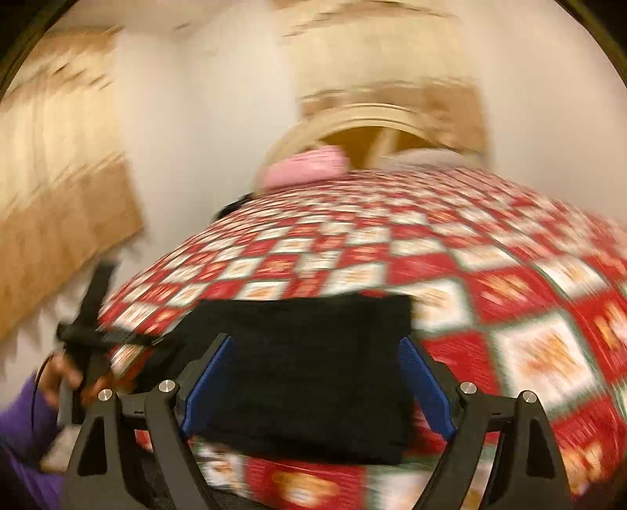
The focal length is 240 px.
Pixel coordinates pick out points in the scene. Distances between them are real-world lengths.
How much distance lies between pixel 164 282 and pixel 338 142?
1.600 meters

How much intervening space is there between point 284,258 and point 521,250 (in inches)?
16.99

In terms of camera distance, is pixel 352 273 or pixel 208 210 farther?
pixel 208 210

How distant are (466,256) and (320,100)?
1839 millimetres

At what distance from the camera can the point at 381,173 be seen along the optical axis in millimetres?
1349

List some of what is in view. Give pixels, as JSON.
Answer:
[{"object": "quilt", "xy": [509, 274]}, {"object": "pants", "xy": [306, 365]}, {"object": "purple sleeve", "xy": [23, 423]}]

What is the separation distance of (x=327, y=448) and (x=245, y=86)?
240.1 centimetres

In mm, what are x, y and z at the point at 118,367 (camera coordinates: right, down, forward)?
(-319, 157, 269)

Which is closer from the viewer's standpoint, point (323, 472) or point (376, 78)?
point (323, 472)

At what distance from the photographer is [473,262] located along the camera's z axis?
255 millimetres

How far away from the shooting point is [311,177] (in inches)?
57.79

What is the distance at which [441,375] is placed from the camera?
0.250 feet

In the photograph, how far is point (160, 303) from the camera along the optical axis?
0.449 m

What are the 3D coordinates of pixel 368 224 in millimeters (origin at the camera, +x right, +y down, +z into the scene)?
(124, -108, 556)

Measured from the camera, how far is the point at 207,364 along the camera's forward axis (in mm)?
87

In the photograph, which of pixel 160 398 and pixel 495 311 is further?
pixel 495 311

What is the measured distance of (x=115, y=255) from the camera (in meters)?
1.214

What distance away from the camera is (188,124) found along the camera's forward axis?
5.944ft
